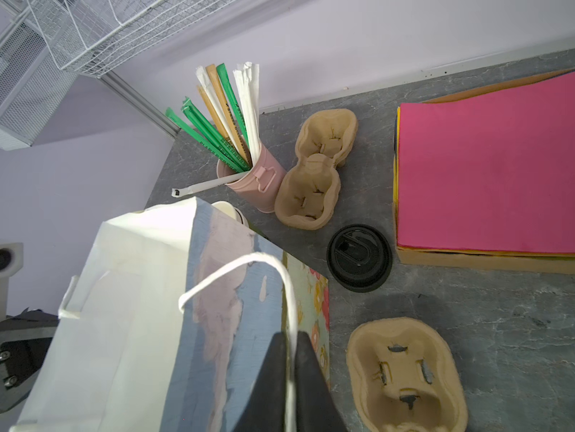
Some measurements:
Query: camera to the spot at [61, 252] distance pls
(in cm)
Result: About 63.3 cm.
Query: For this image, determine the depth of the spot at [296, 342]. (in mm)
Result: About 85 mm.
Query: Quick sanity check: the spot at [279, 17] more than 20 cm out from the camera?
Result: Yes.
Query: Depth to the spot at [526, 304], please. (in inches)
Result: About 10.2 in.
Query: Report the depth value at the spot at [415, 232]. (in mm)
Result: About 291 mm.
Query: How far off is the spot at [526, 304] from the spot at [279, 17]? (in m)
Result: About 0.536 m.
